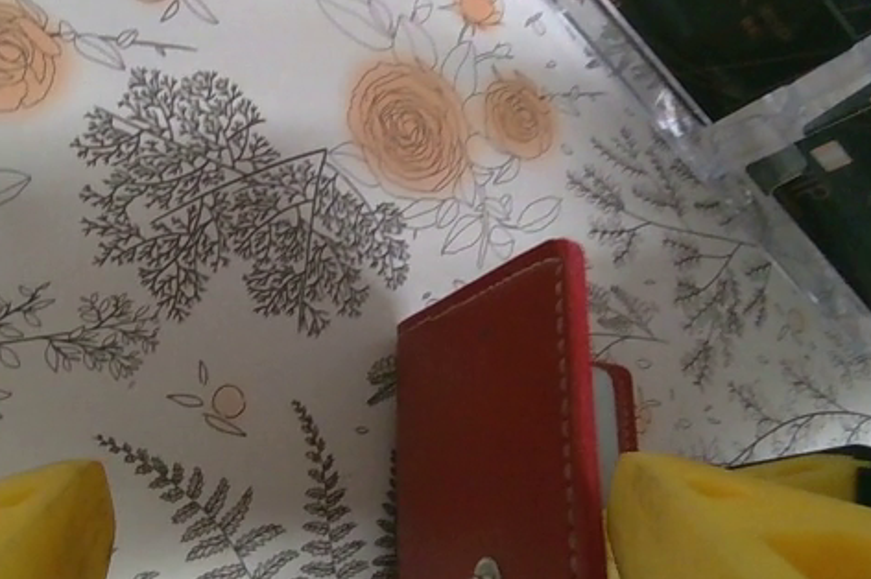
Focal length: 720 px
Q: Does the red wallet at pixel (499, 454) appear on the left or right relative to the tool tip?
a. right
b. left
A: a
